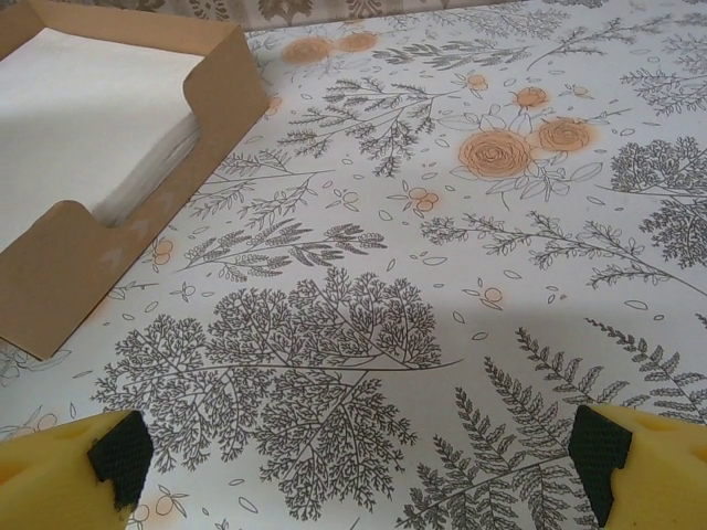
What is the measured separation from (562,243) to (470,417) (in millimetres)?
97

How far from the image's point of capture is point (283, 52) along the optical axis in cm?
34.1

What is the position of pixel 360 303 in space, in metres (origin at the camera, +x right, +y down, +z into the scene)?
(0.002, 0.018, 0.202)

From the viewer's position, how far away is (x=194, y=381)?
7.52 inches

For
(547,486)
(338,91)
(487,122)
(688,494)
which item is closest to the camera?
(688,494)

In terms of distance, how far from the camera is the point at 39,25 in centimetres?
32.6

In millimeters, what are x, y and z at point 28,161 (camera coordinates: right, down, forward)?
(-175, -55, 227)

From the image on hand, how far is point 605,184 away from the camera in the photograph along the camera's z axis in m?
0.222

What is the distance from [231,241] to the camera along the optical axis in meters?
0.235

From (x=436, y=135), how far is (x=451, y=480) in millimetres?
189

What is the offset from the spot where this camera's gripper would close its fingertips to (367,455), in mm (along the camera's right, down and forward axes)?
(3, 37, 71)

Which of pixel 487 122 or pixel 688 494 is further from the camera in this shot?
pixel 487 122

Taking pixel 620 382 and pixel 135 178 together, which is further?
pixel 135 178

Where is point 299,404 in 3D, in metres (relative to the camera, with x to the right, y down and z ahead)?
(-0.024, 0.058, 0.179)

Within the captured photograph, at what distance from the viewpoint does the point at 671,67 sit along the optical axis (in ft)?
0.875

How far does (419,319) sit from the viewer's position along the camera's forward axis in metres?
0.193

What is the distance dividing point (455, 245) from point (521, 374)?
0.069 m

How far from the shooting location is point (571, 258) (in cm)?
20.0

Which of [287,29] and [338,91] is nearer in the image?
[338,91]

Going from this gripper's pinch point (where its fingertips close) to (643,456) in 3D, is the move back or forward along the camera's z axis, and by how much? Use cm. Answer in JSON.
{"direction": "back", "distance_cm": 2.1}

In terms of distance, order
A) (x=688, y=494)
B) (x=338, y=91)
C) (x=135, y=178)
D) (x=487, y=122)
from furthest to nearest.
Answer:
(x=338, y=91) > (x=487, y=122) > (x=135, y=178) > (x=688, y=494)

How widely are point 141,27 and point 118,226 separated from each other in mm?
165

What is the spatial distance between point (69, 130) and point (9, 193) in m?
0.055

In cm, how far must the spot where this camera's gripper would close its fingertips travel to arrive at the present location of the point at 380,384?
8.7

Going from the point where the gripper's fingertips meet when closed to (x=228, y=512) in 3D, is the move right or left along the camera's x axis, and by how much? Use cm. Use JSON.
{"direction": "left", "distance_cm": 4.9}

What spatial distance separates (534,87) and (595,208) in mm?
104

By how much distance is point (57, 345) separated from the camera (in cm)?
20.8
